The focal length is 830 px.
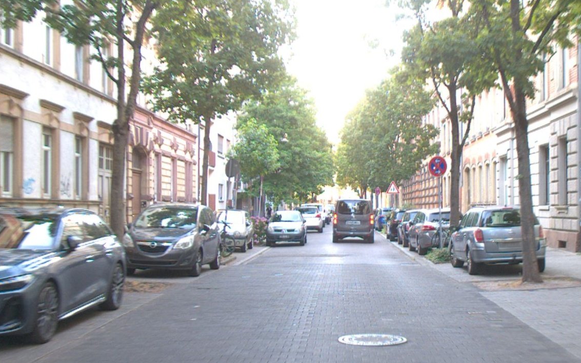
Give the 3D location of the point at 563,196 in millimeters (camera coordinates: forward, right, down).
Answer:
(25810, 8710, 450)

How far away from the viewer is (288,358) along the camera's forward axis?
804 centimetres

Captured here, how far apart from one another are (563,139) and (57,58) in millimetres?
15462

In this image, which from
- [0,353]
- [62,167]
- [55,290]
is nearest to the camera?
[0,353]

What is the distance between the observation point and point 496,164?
38495mm

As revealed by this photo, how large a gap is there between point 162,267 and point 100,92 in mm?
10919

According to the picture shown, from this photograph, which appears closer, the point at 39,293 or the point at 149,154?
the point at 39,293

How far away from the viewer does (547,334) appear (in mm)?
9483

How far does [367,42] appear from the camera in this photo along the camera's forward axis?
24603 millimetres

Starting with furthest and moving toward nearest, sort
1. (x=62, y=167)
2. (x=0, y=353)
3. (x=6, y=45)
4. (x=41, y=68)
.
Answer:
(x=62, y=167) > (x=41, y=68) > (x=6, y=45) > (x=0, y=353)

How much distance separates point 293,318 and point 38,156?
13.3 metres

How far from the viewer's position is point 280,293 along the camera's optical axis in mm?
13892

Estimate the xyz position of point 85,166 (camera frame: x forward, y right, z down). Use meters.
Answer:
(26.34, -6.32, -0.42)

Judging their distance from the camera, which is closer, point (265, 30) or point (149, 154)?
point (265, 30)

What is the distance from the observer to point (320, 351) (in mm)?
8449

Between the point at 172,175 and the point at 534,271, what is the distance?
26.4 m

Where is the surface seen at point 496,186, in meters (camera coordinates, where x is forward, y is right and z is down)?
(38.50, 9.74, 0.24)

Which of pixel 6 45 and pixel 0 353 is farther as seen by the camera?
pixel 6 45

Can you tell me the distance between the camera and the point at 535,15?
15.6 m

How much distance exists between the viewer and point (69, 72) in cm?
2459

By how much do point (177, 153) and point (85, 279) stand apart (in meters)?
29.5

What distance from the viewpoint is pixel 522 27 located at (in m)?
17.6

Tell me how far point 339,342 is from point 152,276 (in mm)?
9998
